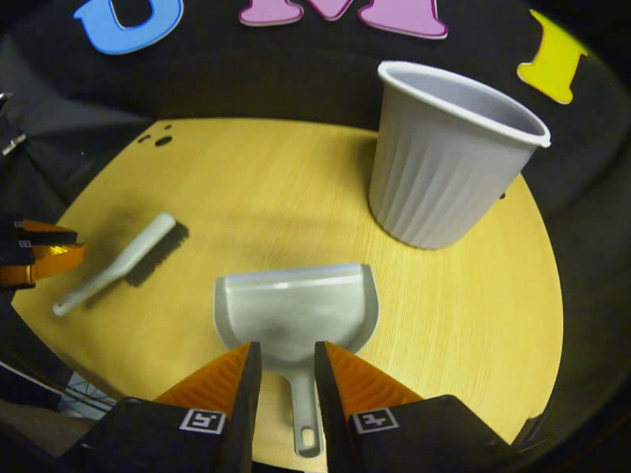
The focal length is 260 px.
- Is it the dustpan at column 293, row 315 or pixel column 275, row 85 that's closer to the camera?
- The dustpan at column 293, row 315
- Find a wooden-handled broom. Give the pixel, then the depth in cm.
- I don't see a wooden-handled broom.
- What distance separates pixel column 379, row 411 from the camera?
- 7.0 centimetres
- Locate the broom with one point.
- column 117, row 270
